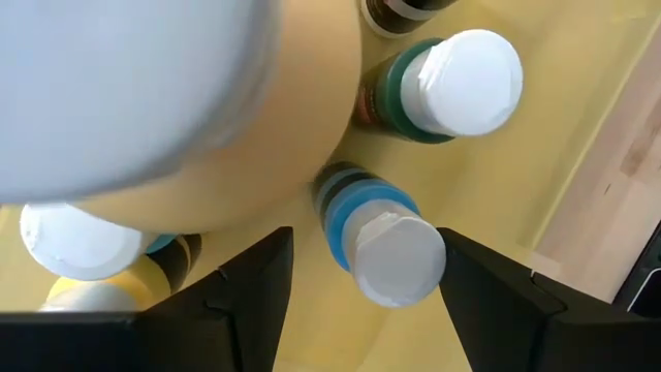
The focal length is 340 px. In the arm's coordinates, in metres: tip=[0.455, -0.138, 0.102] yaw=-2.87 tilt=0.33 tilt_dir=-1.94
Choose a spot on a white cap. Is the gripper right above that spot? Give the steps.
White cap: at (387, 257)
Where the gripper would land: (363, 247)
Gap right in the image ≈ 0.000 m
Gap up in the image ≈ 0.003 m
Image right, in the arm's axes = (cos(yaw), sin(yaw)) = (cos(-2.87), sin(-2.87)) = (-0.963, -0.268)
Image up, in the arm's axes = (-sin(yaw), cos(yaw)) = (0.268, -0.963)
Move = gap right × image right + gap up × image up = 0.000 × (-0.963, -0.268) + 0.003 × (0.268, -0.963) = (0.001, -0.003) m
Goal = tip + move = (0.455, -0.138) + (0.001, -0.003) = (0.456, -0.141) m
Length of the move = √(0.001² + (-0.003)²) = 0.003 m
Lined up (within 0.02 m)? 0.003 < 0.02, so yes
